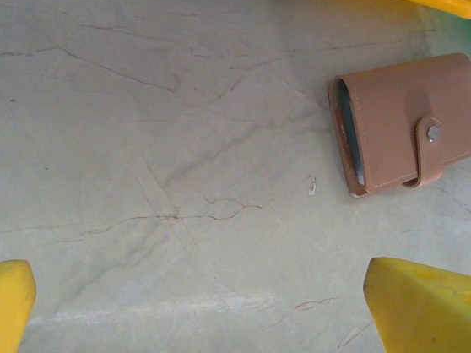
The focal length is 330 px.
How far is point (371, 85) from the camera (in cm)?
19.8
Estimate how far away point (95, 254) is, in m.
0.163
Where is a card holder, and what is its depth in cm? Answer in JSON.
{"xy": [409, 107], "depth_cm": 20.6}
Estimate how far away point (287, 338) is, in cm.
19.6
